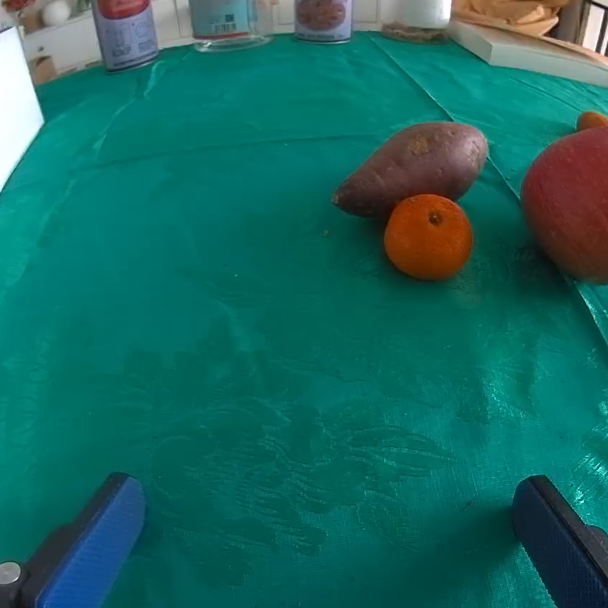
Operator: Let me know whether the small orange at (429, 231) exceeds 2 centimeters in width. True or false?
Robot: True
Operator: what's the real distance the small orange at (429, 231) to the sweet potato at (437, 157)
In cm, please. Digits only.
Robot: 4.0
